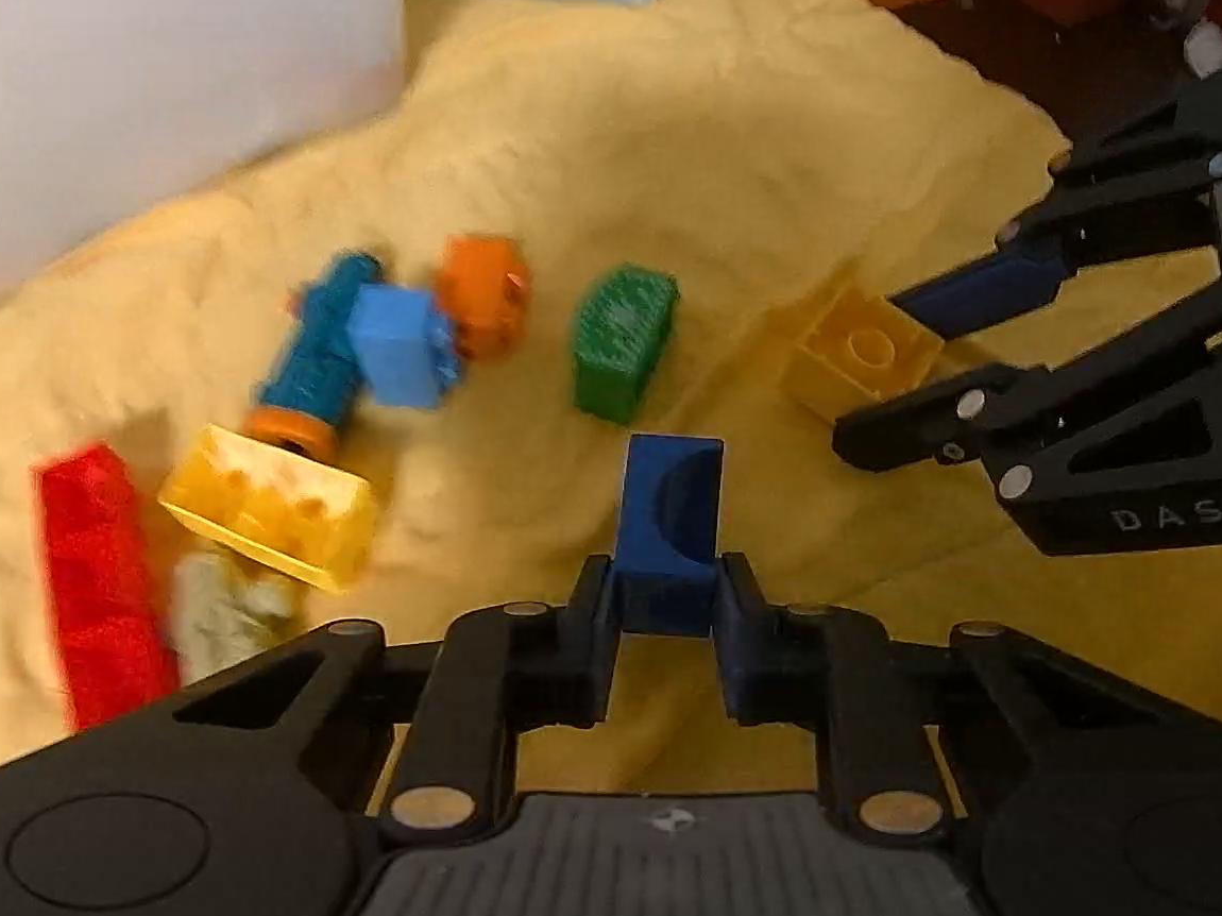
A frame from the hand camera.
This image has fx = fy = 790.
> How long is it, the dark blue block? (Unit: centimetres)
3.8 cm, roughly.
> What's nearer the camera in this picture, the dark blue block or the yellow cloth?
The closer one is the dark blue block.
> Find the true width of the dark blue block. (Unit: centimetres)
I'd say 1.8 cm.
